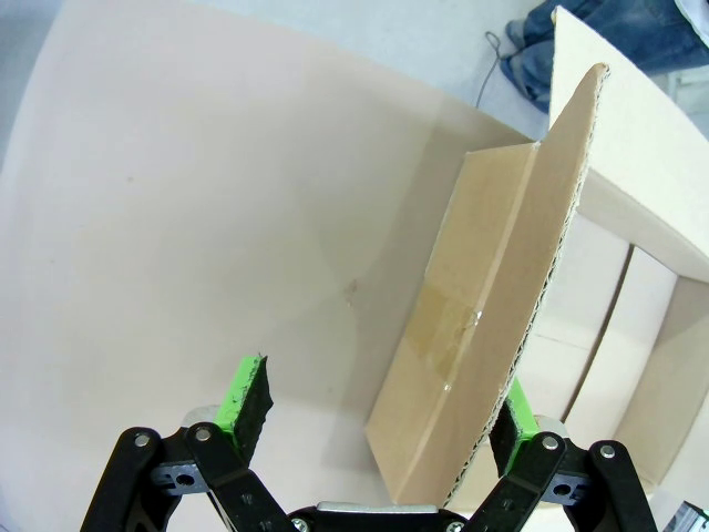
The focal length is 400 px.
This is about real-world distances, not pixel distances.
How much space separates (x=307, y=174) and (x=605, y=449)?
26.0 centimetres

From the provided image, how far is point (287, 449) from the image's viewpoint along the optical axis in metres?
0.333

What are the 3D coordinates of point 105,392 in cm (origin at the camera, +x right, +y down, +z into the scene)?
(-21.6, 10.5, 29.0)

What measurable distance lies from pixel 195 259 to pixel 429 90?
0.740 ft

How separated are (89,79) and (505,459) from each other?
35.5cm

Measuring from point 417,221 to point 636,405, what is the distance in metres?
0.378

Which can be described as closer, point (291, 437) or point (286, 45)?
point (286, 45)

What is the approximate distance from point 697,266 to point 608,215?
13.8 cm

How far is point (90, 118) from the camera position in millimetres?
248

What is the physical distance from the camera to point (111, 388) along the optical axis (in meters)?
0.291

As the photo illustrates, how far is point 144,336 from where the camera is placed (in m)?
0.290

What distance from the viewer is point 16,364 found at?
26.7 cm

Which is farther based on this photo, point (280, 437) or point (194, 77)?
point (280, 437)

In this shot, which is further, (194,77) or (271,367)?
(271,367)

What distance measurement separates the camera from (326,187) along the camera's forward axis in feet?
0.973

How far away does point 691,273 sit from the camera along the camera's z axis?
0.342m

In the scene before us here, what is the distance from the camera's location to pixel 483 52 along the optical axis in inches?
43.73

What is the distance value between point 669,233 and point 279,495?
1.396 ft

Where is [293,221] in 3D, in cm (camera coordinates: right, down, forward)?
(-4.7, -3.8, 29.6)

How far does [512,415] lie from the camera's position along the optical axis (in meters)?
0.107

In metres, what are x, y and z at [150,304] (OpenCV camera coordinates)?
(-0.161, 0.025, 0.286)
